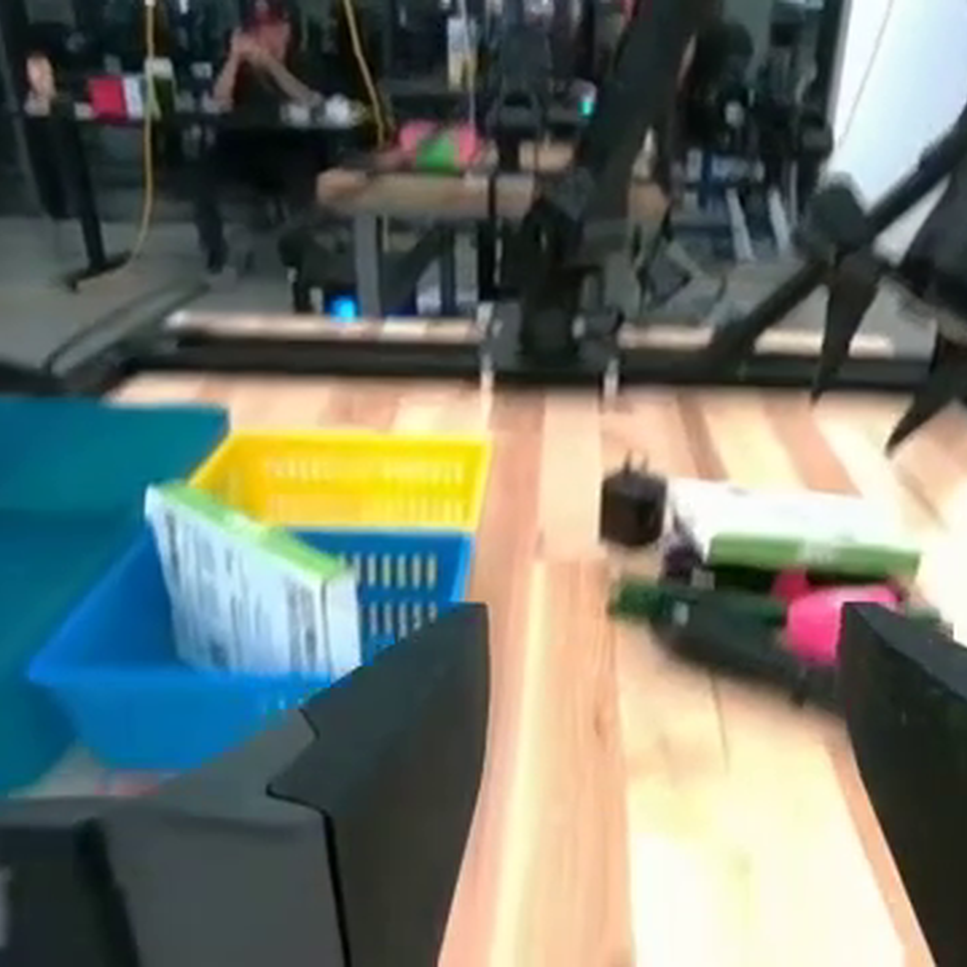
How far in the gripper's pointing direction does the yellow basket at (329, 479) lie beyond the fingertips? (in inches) 15.4in.
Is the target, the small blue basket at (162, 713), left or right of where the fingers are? Left.
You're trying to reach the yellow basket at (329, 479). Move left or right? Left.
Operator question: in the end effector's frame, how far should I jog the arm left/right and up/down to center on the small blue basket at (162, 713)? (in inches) 6.7in left, then 5.1in down.
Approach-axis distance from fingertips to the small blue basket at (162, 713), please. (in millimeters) 175mm.
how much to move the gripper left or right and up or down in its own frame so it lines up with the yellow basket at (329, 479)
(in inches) 6.7in left, then 4.5in down.
